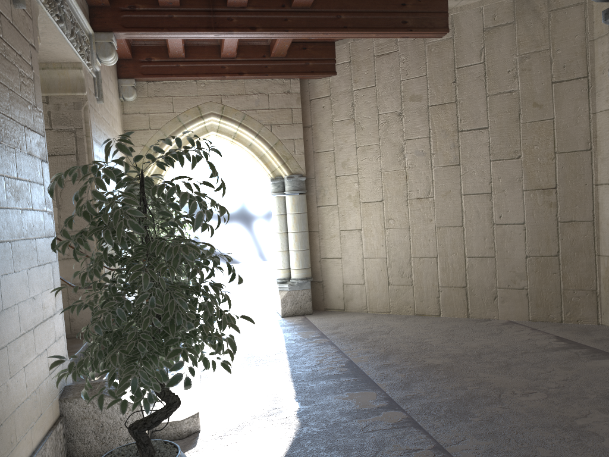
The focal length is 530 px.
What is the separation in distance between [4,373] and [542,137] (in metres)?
5.03

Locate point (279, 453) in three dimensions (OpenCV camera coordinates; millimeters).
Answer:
(-135, 1068, 2807)

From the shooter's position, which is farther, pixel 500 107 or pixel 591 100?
pixel 500 107

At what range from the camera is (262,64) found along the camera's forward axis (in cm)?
627

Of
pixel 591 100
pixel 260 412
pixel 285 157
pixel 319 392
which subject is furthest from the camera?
pixel 285 157

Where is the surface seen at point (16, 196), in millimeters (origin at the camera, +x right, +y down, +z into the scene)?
(-1286, -252, 2351)

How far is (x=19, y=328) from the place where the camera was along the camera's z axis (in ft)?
7.43

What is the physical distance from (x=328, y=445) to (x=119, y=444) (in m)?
1.12

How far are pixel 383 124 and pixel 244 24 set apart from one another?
211 cm

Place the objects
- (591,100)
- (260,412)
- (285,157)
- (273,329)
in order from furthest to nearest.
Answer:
(285,157), (273,329), (591,100), (260,412)

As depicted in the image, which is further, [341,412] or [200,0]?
[200,0]

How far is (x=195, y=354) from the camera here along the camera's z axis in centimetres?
196

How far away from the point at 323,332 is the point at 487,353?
1.79 meters

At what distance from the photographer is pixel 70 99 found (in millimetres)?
4119

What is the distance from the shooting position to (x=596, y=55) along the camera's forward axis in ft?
16.1

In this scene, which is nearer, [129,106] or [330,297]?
[129,106]

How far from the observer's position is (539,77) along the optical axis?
521cm

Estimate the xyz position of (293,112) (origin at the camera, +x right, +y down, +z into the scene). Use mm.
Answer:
(-136, -1739, 6504)

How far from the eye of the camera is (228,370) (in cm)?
219

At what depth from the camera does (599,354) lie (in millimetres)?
4169

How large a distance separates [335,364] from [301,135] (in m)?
3.22

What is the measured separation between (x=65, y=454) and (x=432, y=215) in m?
4.45

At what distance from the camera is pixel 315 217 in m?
6.81
